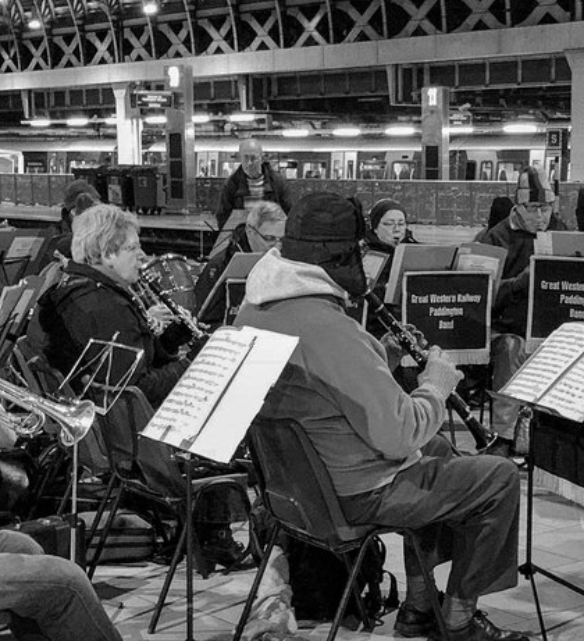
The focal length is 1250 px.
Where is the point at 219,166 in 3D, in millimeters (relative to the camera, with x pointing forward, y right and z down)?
(37205, -2142, -4581)

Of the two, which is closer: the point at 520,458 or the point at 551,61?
the point at 520,458

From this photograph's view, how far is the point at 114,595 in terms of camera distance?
5.84 metres

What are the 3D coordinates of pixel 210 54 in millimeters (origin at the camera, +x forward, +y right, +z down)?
(34126, -2230, -7268)

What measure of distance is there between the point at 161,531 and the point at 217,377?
102 inches

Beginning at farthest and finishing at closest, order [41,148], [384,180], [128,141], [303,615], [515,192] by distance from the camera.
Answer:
[41,148], [128,141], [384,180], [515,192], [303,615]

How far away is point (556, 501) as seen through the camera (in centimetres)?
728

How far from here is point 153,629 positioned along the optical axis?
5.35 m

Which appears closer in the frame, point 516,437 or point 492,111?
point 516,437

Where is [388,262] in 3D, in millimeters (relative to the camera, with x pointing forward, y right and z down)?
(9148, 708, -428)

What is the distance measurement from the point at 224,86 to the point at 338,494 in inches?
1222

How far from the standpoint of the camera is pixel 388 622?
5.30m

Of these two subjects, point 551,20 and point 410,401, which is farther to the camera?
point 551,20

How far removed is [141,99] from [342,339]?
34538mm

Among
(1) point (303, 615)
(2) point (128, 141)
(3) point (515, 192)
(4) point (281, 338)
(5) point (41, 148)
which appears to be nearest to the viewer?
(4) point (281, 338)

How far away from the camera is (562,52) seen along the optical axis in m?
25.8

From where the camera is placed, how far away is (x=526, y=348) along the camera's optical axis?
7802mm

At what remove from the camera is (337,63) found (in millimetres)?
30644

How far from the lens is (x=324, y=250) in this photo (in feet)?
14.6

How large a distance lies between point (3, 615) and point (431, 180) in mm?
21895

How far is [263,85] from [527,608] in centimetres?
2900

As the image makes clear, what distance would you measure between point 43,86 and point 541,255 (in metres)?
34.6

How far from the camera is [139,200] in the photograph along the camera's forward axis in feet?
92.5
